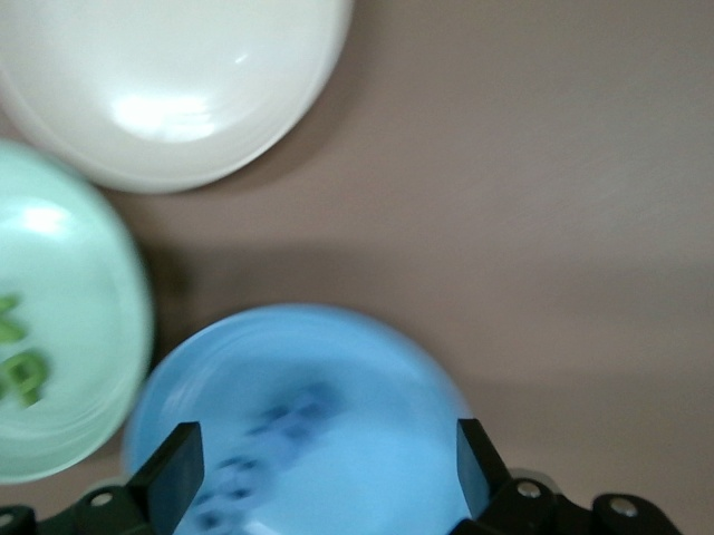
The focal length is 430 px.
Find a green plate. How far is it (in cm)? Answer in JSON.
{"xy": [78, 314], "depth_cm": 27.2}
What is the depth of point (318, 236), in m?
0.255
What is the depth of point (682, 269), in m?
0.236
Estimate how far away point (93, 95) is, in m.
0.260
